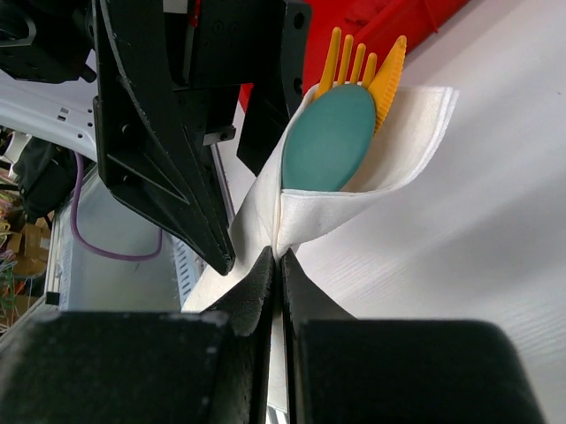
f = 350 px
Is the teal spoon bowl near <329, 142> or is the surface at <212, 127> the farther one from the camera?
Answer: The surface at <212, 127>
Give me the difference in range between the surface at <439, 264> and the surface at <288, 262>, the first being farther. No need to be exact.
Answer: 18 centimetres
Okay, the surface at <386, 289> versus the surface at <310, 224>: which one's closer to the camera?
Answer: The surface at <310, 224>
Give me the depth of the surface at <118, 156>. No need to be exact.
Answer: 17 centimetres
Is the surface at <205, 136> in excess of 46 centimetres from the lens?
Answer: No
